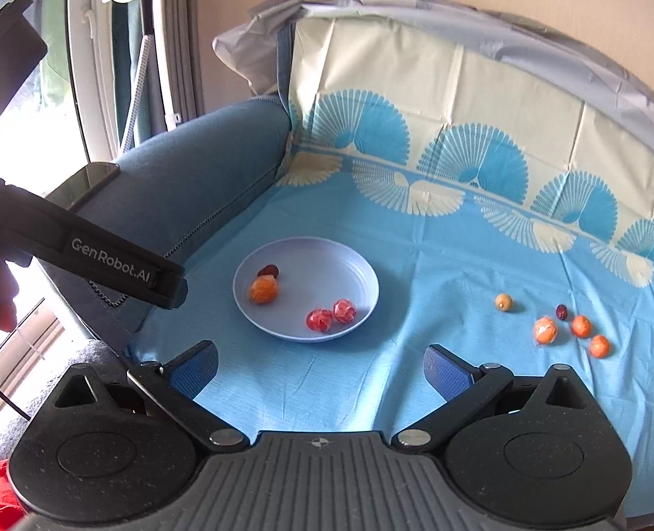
Subtracting the depth of the date at column 561, row 312 from that of the surface at column 513, row 259 gives one hundred fourteen millimetres.
Subtracting the depth of the surface at column 146, row 387 from that of the black phone at column 88, row 183 gives two hundred sixty-five millimetres.
Relative to the camera, the pale blue plate at column 324, row 266 sits at a depth of four hundred seventy-nine millimetres.
The picture puts the surface at column 463, row 460 at a depth of forty-eight millimetres.
Looking through the camera, the pale fruit at column 504, row 302 is about four hundred twenty-three millimetres away.
Between the surface at column 289, row 508 and the surface at column 144, row 206, the one closer to the camera is the surface at column 289, row 508.
